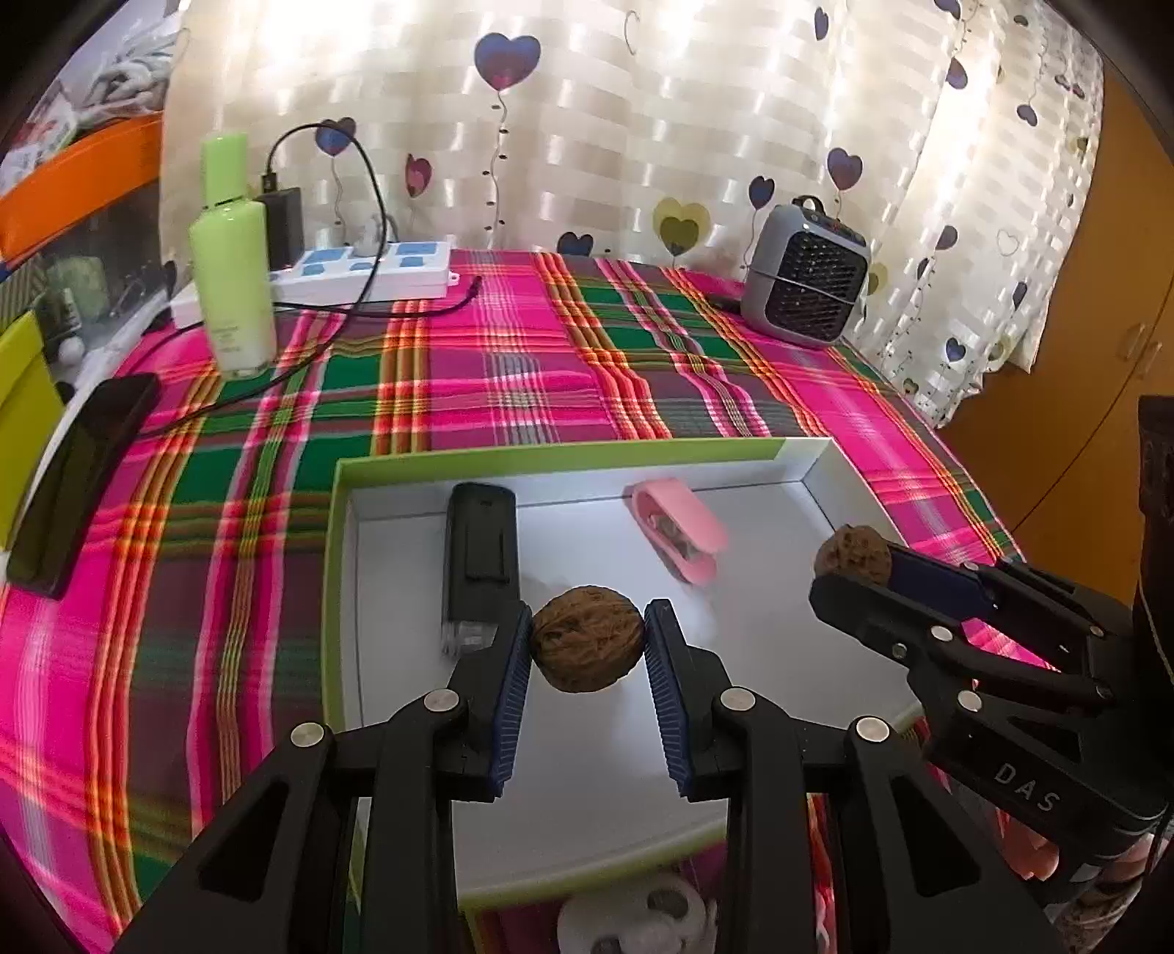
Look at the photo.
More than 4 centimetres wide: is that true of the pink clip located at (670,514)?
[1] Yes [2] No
2
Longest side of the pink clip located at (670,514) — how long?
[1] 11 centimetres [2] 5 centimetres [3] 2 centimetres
2
